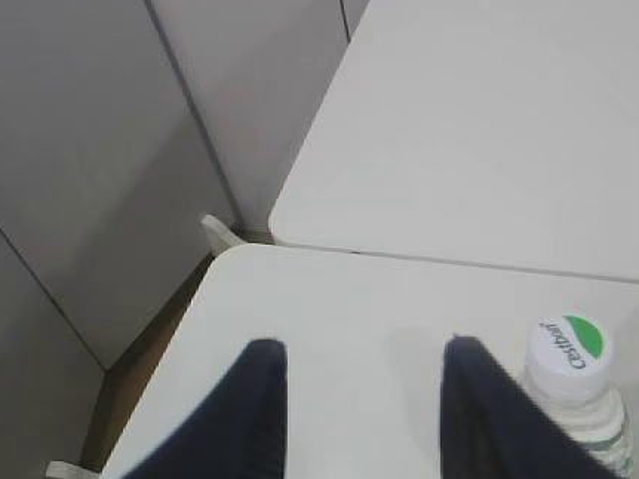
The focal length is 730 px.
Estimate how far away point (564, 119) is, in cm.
64.1
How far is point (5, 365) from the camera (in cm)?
105.9
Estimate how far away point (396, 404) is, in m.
0.469
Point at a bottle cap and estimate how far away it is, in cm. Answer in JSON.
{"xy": [571, 349], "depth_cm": 27.5}
